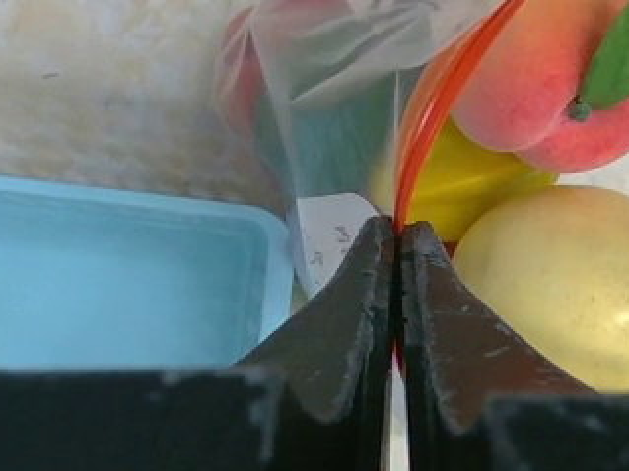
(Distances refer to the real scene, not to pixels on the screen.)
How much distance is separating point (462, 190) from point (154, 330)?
197 mm

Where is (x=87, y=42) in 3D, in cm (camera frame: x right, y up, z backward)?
(-11.3, 9.7, -38.8)

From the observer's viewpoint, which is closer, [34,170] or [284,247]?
[284,247]

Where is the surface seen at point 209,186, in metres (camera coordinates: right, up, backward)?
(-0.052, 0.025, -0.394)

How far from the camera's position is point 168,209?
0.31 meters

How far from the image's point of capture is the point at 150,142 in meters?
0.39

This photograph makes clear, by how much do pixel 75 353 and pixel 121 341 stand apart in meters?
0.02

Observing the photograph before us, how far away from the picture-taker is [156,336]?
0.39 meters

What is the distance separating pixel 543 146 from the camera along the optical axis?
0.23 meters

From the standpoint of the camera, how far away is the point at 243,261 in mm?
392

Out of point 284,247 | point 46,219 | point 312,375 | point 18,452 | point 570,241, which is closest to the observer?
point 18,452

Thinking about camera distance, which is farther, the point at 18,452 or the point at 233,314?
the point at 233,314

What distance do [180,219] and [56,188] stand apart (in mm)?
77

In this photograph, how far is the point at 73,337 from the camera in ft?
1.27

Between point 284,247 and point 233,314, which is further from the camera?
point 233,314

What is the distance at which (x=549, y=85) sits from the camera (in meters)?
0.21

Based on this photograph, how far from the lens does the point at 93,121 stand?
0.39 meters

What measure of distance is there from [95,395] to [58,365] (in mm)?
371

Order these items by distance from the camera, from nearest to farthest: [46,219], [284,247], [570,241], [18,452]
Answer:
[18,452] → [570,241] → [284,247] → [46,219]

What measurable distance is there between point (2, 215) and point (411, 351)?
0.33 m

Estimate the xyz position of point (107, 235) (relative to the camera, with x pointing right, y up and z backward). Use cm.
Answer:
(-9.9, 0.1, -38.7)

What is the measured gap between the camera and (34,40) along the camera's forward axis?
1.266ft

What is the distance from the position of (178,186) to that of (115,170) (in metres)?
0.03
